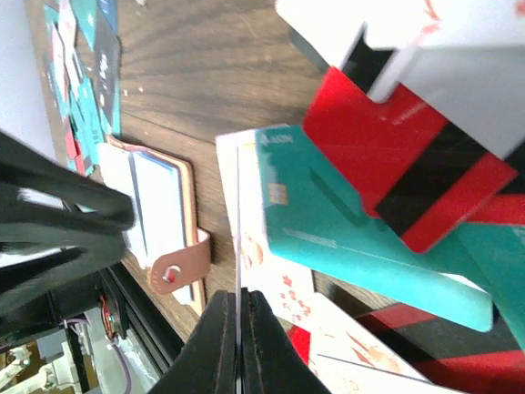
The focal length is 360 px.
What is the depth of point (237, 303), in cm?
8.2
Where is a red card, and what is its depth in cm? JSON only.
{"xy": [418, 173], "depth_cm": 8.8}
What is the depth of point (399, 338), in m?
0.108
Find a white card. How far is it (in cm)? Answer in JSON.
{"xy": [435, 5], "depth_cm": 7.6}
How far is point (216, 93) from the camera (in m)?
0.167
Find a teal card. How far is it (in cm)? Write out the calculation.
Position in the image: (319, 228)
Endpoints: (260, 172), (488, 329)
Apparent span = sqrt((488 - 260)**2 + (329 - 172)**2) = 277 px
True span ~ 9.0 cm
Depth = focal length * true span / apparent span = 360 * 9.0 / 277 = 11.7 cm
